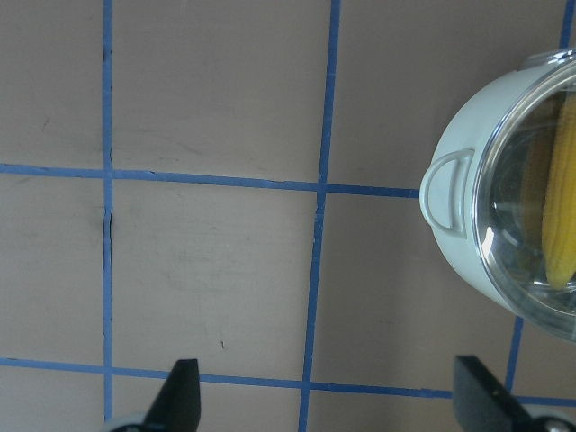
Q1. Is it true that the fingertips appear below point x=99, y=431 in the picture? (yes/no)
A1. No.

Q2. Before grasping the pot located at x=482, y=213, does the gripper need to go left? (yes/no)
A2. no

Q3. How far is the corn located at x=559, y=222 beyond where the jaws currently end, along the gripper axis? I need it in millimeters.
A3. Around 225 mm to go.

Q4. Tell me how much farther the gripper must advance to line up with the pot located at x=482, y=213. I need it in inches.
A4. Roughly 6.8 in ahead of the tips.

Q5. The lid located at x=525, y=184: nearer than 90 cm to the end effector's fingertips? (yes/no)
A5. yes

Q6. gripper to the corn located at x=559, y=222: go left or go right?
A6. I'm going with right.

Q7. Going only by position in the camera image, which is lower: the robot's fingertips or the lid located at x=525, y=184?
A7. The robot's fingertips are lower in the camera image.

